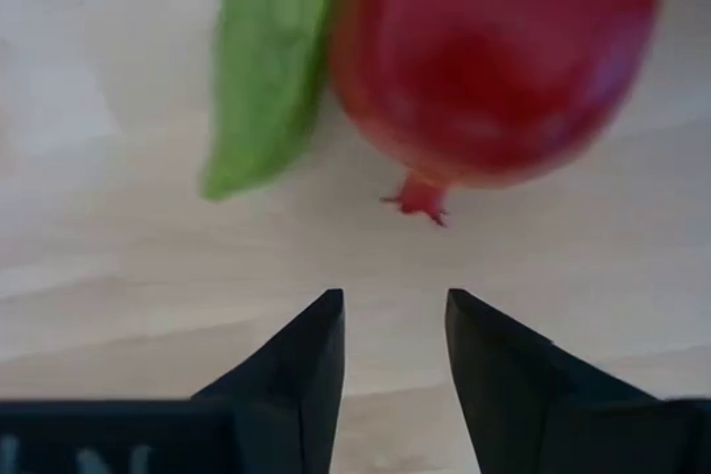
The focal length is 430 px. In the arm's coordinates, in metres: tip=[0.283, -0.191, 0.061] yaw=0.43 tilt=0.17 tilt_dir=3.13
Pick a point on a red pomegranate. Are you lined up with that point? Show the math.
Red pomegranate: pixel (482, 83)
Spot straight below the gripper: (407, 233)
Gap right in the image ≈ 0.017 m
Gap up in the image ≈ 0.054 m
Image right, in the arm's axes = (cos(yaw), sin(yaw)) = (cos(0.43), sin(0.43)) = (0.909, 0.417)
Image up, in the arm's axes = (-sin(yaw), cos(yaw)) = (-0.417, 0.909)
Move = gap right * image right + gap up * image up = 0.017 * (0.909, 0.417) + 0.054 * (-0.417, 0.909) = (-0.007, 0.056) m
Goal = tip + move = (0.283, -0.191) + (-0.007, 0.056) = (0.276, -0.135) m
Length of the move = sqrt((-0.007)^2 + 0.056^2) = 0.056 m
Lined up (within 0.02 m)? 0.056 >= 0.02, so no
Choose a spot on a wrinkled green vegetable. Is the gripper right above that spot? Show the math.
Wrinkled green vegetable: pixel (271, 30)
Spot straight below the gripper: (407, 233)
Gap right in the image ≈ -0.042 m
Gap up in the image ≈ 0.071 m
Image right, in the arm's axes = (cos(yaw), sin(yaw)) = (cos(0.43), sin(0.43)) = (0.909, 0.417)
Image up, in the arm's axes = (-sin(yaw), cos(yaw)) = (-0.417, 0.909)
Move = gap right * image right + gap up * image up = -0.042 * (0.909, 0.417) + 0.071 * (-0.417, 0.909) = (-0.068, 0.047) m
Goal = tip + move = (0.283, -0.191) + (-0.068, 0.047) = (0.215, -0.144) m
Length of the move = sqrt((-0.068)^2 + 0.047^2) = 0.083 m
Lined up (within 0.02 m)? 0.083 >= 0.02, so no
